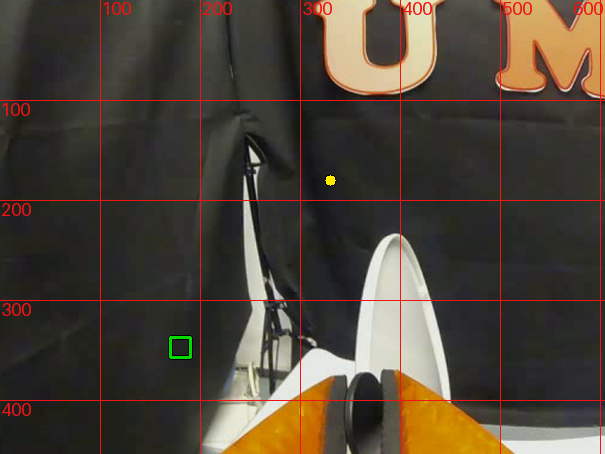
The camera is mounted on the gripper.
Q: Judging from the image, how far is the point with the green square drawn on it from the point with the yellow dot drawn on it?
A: 26.4 inches
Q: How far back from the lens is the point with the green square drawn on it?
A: 36.6 inches
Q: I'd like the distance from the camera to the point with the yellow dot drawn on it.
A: 44.1 inches
